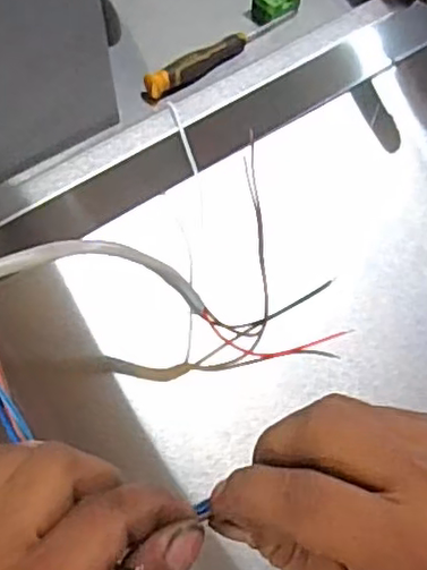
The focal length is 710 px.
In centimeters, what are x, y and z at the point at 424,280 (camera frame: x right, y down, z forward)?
(14.8, -0.3, 50.0)

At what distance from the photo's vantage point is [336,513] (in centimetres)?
22.5

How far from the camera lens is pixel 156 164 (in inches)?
22.12

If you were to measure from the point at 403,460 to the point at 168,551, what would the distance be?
0.282ft

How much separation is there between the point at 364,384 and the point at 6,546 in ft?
0.98

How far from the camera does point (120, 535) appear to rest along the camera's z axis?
0.760 feet

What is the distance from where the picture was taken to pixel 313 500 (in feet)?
0.75

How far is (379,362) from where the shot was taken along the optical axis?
47.9 centimetres

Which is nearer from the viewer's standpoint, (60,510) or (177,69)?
(60,510)

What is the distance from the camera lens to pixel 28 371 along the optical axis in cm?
51.6

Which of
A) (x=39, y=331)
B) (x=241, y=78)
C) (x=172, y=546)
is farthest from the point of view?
(x=39, y=331)

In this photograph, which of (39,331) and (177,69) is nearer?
(177,69)

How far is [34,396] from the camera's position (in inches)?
20.35

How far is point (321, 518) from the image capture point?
225 millimetres

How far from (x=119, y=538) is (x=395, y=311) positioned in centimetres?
30.6

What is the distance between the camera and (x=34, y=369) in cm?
51.7

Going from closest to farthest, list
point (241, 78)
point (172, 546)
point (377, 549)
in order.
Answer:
point (377, 549) < point (172, 546) < point (241, 78)

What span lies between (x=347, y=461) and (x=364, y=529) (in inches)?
0.90

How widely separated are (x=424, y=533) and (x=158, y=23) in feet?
2.76

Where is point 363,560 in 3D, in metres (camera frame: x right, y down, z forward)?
(0.047, 0.086, 0.221)

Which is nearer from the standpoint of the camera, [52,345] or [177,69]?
[177,69]

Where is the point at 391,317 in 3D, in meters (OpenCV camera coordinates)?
(0.121, 0.023, 0.486)
